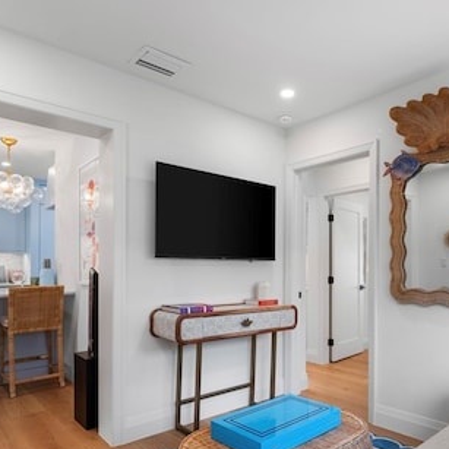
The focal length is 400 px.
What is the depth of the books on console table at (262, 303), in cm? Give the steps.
Edge pixels: (243, 303), (278, 302)
Real size ≈ 29.0 cm
Size in the image = √((278 − 243)² + (303 − 302)²) = 35 px
Depth = focal length × real size ÷ size in the image = 400 × 29.0 ÷ 35 = 331.4 cm
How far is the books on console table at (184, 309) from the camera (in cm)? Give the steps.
Edge pixels: (161, 307), (213, 306)
Real size ≈ 35.5 cm
Size in the image = √((213 − 161)² + (307 − 306)²) = 52 px
Depth = focal length × real size ÷ size in the image = 400 × 35.5 ÷ 52 = 273.1 cm
